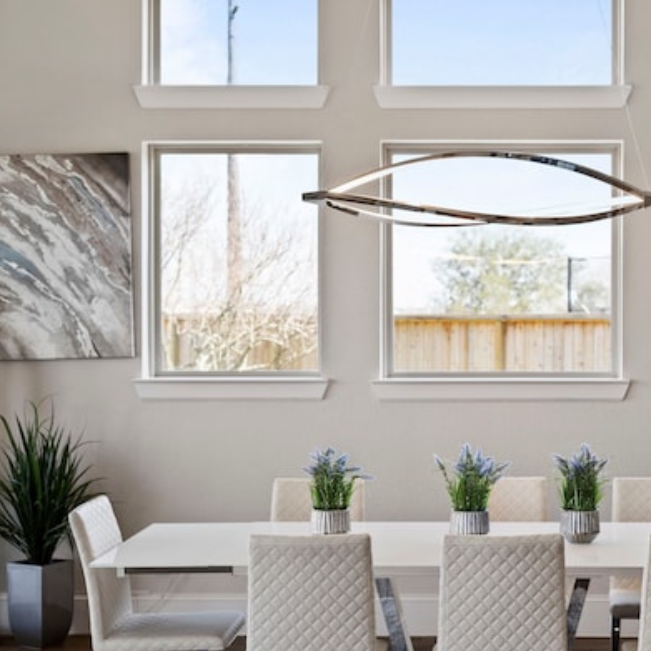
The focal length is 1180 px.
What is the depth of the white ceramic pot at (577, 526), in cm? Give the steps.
Edges: (560, 526), (600, 526)
Physical size ~ 14.2 cm
Apparent size = 600 - 560 = 40 px
Distance from the camera = focal length * physical size / apparent size = 1180 * 14.2 / 40 = 418.9 cm
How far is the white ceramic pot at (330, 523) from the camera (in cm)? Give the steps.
Edges: (310, 521), (350, 521)
Physical size ~ 14.2 cm
Apparent size = 350 - 310 = 40 px
Distance from the camera = focal length * physical size / apparent size = 1180 * 14.2 / 40 = 418.9 cm
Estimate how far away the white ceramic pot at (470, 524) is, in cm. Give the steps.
Edges: (450, 523), (490, 522)
Physical size ~ 13.9 cm
Apparent size = sqrt((490 - 450)**2 + (523 - 522)**2) = 40 px
Distance from the camera = focal length * physical size / apparent size = 1180 * 13.9 / 40 = 410.1 cm
